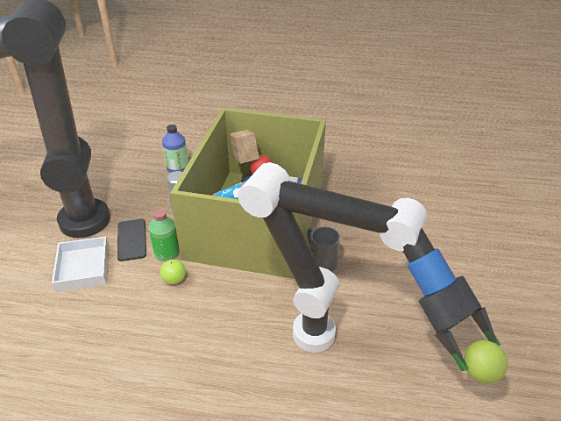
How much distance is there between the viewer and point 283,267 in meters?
1.311

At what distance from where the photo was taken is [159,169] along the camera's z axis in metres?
1.678

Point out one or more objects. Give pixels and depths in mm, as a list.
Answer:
- mug (324,253): 1299 mm

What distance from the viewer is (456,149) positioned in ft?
5.789

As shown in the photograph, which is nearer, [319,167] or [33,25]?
[33,25]

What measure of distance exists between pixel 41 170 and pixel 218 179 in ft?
1.558

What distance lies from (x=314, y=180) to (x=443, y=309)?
1.789ft

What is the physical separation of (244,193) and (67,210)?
0.669m

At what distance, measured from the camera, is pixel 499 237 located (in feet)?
4.742

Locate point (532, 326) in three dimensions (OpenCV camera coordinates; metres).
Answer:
(0.573, 0.264, 1.220)

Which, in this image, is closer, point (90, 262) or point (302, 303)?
point (302, 303)

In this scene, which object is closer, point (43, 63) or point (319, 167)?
point (43, 63)

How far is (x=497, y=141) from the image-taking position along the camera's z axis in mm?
1800

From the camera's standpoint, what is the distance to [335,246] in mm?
1294

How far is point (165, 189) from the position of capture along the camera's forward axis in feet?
5.262

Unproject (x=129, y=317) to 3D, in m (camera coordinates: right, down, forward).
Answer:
(-0.349, 0.248, 1.238)

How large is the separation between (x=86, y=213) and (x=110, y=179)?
0.234 meters

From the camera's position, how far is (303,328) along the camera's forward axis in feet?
3.817
